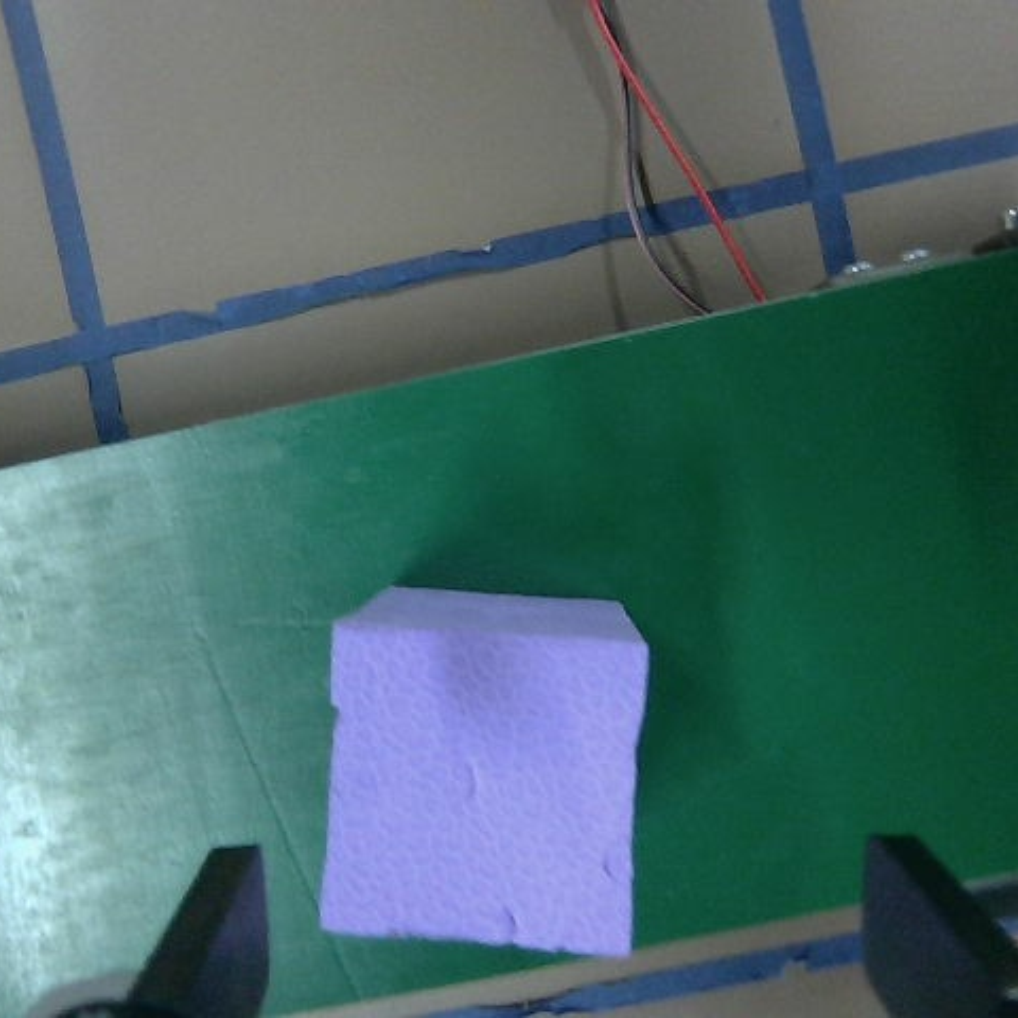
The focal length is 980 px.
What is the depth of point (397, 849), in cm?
19.0
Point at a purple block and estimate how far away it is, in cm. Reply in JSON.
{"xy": [490, 709], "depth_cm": 19.1}
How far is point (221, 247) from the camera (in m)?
0.316
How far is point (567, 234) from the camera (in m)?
0.312
